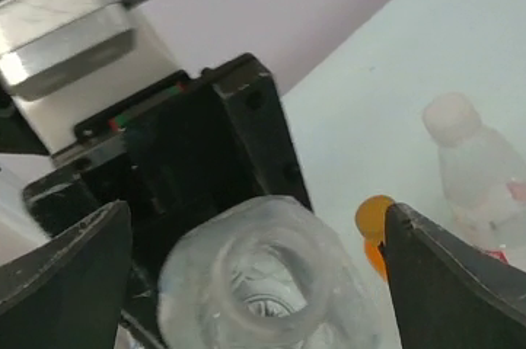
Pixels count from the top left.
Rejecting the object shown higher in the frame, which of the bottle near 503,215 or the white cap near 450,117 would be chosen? The bottle.
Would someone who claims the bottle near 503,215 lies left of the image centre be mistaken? Yes.
